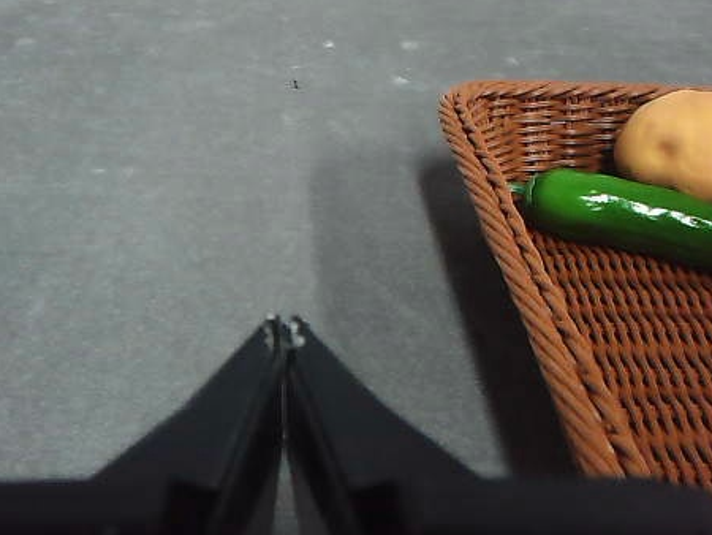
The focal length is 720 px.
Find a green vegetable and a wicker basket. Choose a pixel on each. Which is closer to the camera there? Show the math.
Green vegetable: pixel (600, 209), depth ≈ 32.5 cm
Wicker basket: pixel (657, 352), depth ≈ 28.2 cm
Compare the depths: 28.2 < 32.5
Closer to the camera: wicker basket
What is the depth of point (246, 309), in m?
0.312
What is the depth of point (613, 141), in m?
0.375
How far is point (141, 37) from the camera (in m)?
0.581
